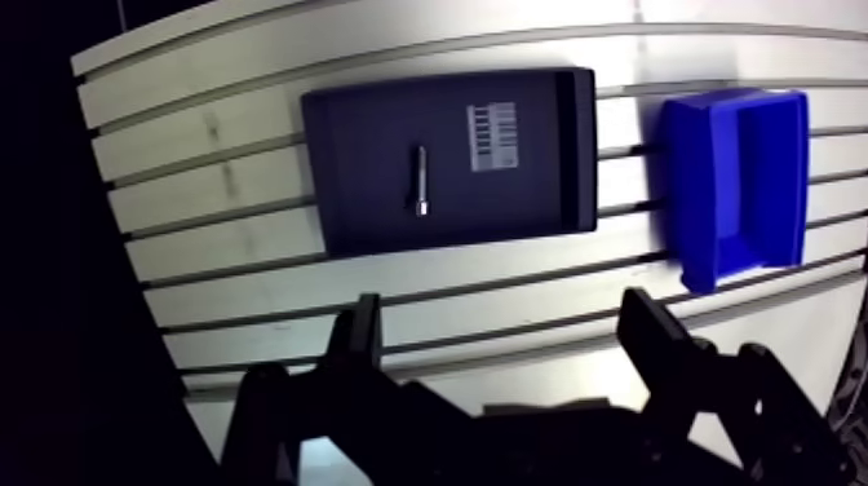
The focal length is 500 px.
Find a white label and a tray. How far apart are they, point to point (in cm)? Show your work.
White label: pixel (491, 135), depth ≈ 36.2 cm
Tray: pixel (373, 168), depth ≈ 37.2 cm
Offset in the image plane ≈ 9.1 cm
Depth offset = 37.2 − 36.2 = 1.0 cm
Distance = √(offset in the image plane² + depth offset²) = √(9.1² + 1.0²) = 9.2 cm
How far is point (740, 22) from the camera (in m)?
0.33
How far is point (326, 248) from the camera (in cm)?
37.0
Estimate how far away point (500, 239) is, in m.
0.37
